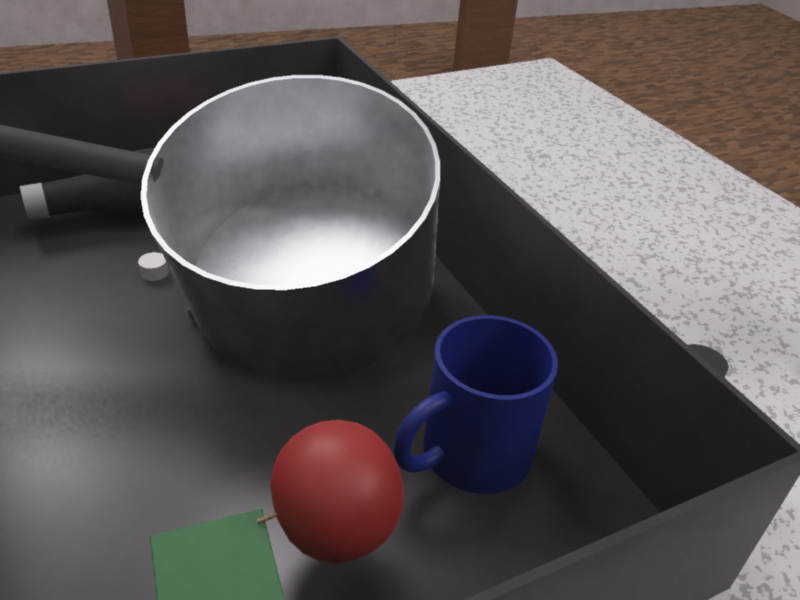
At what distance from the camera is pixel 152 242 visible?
67.3cm

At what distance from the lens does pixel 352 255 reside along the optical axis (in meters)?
0.604

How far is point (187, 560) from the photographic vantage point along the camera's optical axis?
0.369 meters

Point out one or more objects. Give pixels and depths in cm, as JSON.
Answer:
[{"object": "mug", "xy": [477, 422], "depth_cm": 44.1}, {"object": "pot", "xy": [285, 218], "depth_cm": 62.9}]

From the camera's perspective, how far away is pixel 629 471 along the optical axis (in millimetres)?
496

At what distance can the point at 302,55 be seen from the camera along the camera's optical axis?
30.22 inches

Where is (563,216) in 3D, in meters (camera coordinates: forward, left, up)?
(0.757, -0.165, 0.084)

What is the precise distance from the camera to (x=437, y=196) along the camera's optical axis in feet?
1.640

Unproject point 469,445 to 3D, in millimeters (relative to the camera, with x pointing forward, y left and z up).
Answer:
(455, -42, -88)

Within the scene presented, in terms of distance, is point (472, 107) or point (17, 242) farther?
point (472, 107)

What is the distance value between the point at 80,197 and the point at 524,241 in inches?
15.36

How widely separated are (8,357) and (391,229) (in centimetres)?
30.5

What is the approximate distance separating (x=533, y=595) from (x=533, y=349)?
19.1 centimetres

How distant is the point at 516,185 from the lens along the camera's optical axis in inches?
31.50

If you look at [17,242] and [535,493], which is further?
[17,242]

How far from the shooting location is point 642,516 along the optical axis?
474mm

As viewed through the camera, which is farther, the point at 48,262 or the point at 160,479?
the point at 48,262

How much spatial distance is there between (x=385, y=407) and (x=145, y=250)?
0.910ft
